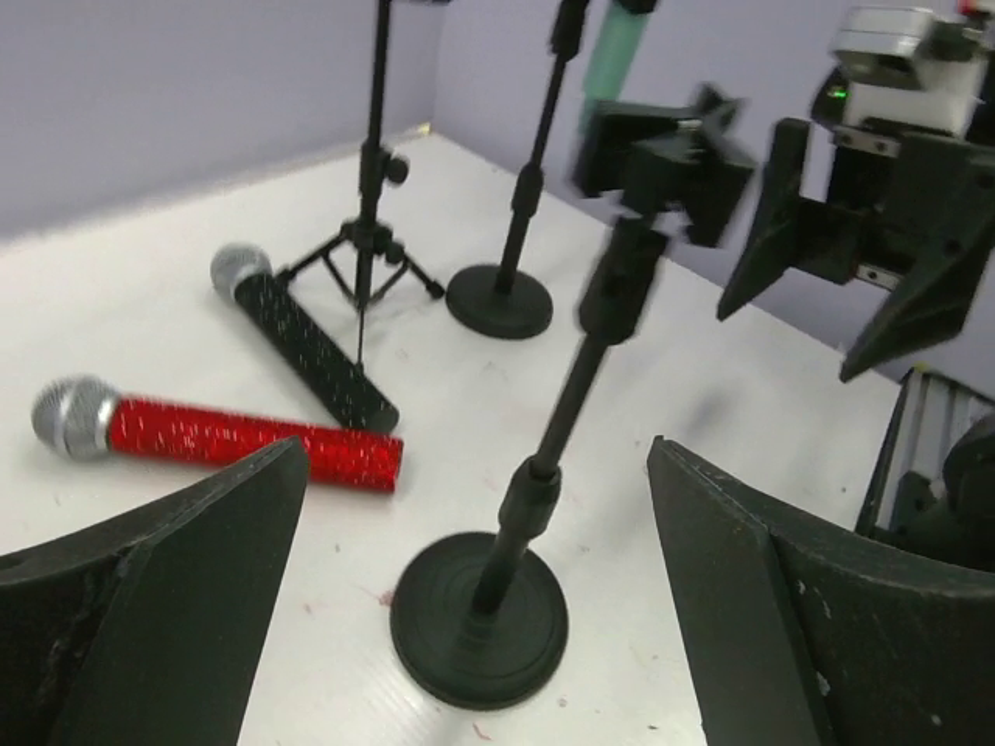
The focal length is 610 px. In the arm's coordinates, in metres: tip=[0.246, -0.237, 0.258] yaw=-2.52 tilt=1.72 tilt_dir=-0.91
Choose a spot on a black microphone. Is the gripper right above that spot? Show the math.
Black microphone: at (243, 278)
Spot straight below the gripper: below the picture
Offset right in the picture ≈ -0.167 m
Offset up in the picture ≈ 0.336 m
Picture right, in the arm's axes = (cos(yaw), sin(yaw)) = (cos(-2.52), sin(-2.52)) = (-0.813, -0.582)
Picture up, in the arm's axes = (-sin(yaw), cos(yaw)) = (0.582, -0.813)
Move = offset right × picture right + offset up × picture up = -0.167 × (-0.813, -0.582) + 0.336 × (0.582, -0.813) = (0.331, -0.176) m
New position = tip + move = (0.246, -0.237) + (0.331, -0.176) = (0.577, -0.413) m
Distance to move = √(0.331² + (-0.176)²) = 0.375 m
Lined up (within 0.02 m)? 0.375 ≥ 0.02, so no
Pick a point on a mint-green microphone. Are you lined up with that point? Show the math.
Mint-green microphone: at (613, 73)
Spot straight below the gripper: below the picture
Offset right in the picture ≈ 0.096 m
Offset up in the picture ≈ 0.418 m
Picture right, in the arm's axes = (cos(yaw), sin(yaw)) = (cos(-2.52), sin(-2.52)) = (-0.813, -0.582)
Picture up, in the arm's axes = (-sin(yaw), cos(yaw)) = (0.582, -0.813)
Move = offset right × picture right + offset up × picture up = 0.096 × (-0.813, -0.582) + 0.418 × (0.582, -0.813) = (0.165, -0.396) m
New position = tip + move = (0.246, -0.237) + (0.165, -0.396) = (0.411, -0.633) m
Distance to move = √(0.165² + (-0.396)²) = 0.429 m
Lined up (within 0.02 m)? 0.429 ≥ 0.02, so no
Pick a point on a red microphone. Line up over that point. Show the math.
Red microphone: at (84, 420)
Spot straight below the gripper: below the picture
Offset right in the picture ≈ -0.209 m
Offset up in the picture ≈ 0.163 m
Picture right, in the arm's axes = (cos(yaw), sin(yaw)) = (cos(-2.52), sin(-2.52)) = (-0.813, -0.582)
Picture up, in the arm's axes = (-sin(yaw), cos(yaw)) = (0.582, -0.813)
Move = offset right × picture right + offset up × picture up = -0.209 × (-0.813, -0.582) + 0.163 × (0.582, -0.813) = (0.265, -0.011) m
New position = tip + move = (0.246, -0.237) + (0.265, -0.011) = (0.511, -0.248) m
Distance to move = √(0.265² + (-0.011)²) = 0.265 m
Lined up before moving (within 0.02 m)? 0.265 ≥ 0.02, so no
